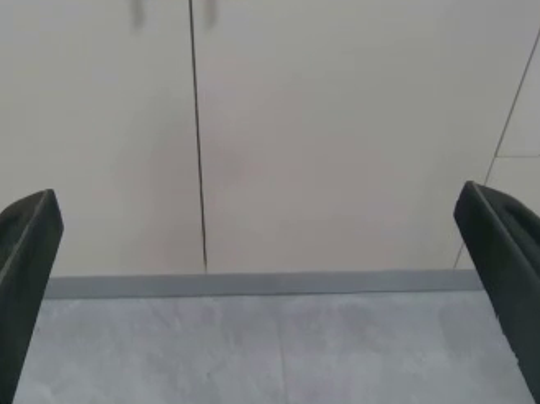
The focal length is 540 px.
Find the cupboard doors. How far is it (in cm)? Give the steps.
Location: (356, 91)
Edges: (199, 99), (512, 99)
Span in pixels = 512 - 199 = 313 px
True span ≈ 41.8 cm
Distance from the camera = focal length × true span / span in pixels = 540 × 41.8 / 313 = 72.1 cm
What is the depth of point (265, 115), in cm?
72.2
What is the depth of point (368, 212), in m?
0.84
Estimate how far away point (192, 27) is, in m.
0.64
